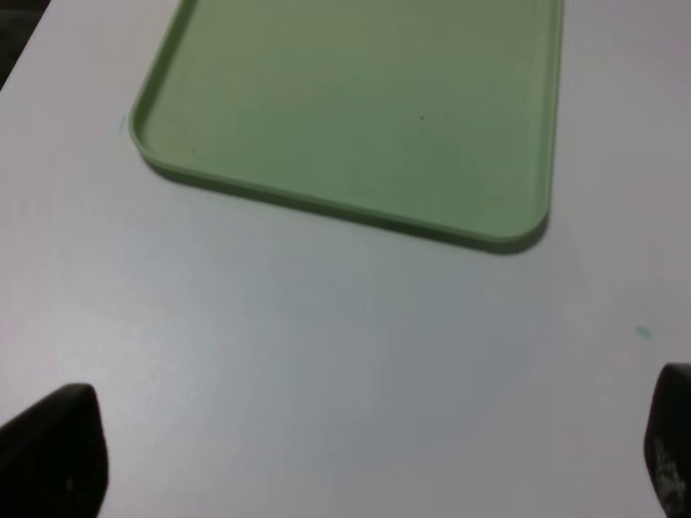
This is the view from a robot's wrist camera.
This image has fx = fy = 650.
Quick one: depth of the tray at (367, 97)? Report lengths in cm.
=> 45.8 centimetres.
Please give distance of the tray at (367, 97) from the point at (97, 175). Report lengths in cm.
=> 18.6 centimetres.
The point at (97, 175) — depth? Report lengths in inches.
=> 16.1 inches.
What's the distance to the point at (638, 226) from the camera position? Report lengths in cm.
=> 43.6 centimetres.
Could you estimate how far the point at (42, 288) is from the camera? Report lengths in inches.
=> 14.7 inches.
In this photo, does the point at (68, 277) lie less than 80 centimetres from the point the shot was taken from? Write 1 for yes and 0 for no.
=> 1
